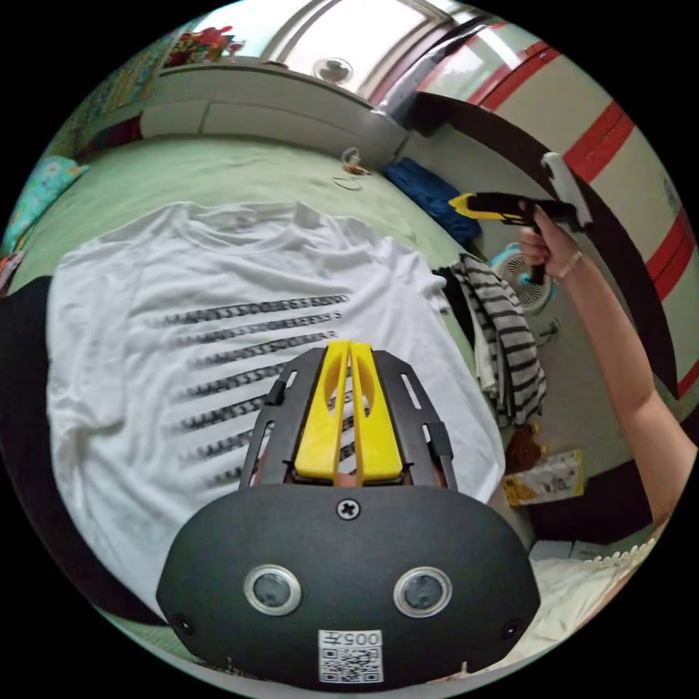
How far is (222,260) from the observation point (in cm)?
25.9

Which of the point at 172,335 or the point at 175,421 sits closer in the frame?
the point at 175,421

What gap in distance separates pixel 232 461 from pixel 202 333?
0.153m

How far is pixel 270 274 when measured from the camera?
0.294m

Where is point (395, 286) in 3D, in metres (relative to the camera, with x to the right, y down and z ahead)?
(0.094, -0.151, 0.437)

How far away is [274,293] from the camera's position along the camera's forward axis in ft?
0.953

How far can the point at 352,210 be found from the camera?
604 mm

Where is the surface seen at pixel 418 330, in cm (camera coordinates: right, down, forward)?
(13.3, -4.9, 40.6)

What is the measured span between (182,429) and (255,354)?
4.89 inches

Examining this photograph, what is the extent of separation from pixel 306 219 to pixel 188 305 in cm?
31.6

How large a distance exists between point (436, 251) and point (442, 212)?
2.117 ft

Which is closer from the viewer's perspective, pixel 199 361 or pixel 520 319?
pixel 199 361

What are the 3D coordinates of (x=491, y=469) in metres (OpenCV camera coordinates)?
(0.299, 0.248, 0.341)

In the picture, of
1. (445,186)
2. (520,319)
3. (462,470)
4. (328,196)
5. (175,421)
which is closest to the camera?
(175,421)

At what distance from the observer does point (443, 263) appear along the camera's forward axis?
2.356 feet

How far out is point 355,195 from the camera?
0.719 m

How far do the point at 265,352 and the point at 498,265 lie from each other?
1.083 meters

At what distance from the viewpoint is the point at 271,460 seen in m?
0.062

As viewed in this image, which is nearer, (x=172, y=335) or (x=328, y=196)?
(x=172, y=335)

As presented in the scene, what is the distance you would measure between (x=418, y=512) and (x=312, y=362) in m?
0.081

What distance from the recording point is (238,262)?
0.271 m

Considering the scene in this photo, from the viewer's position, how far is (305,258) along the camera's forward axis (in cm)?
34.7

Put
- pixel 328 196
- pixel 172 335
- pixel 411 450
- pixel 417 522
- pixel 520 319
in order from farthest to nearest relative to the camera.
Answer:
pixel 328 196 > pixel 520 319 > pixel 172 335 > pixel 411 450 > pixel 417 522
